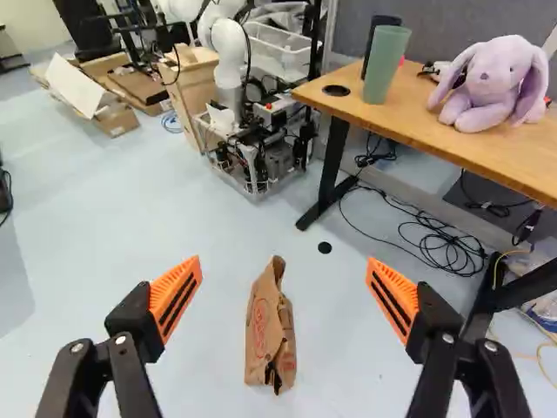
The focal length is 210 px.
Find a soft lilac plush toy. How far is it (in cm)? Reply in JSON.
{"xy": [492, 95], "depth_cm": 45.3}
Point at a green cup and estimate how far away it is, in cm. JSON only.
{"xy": [389, 43], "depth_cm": 50.7}
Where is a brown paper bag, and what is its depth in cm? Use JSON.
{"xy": [271, 365], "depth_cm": 54.9}
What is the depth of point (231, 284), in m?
0.97
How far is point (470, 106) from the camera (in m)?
0.51
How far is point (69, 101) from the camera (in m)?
1.62
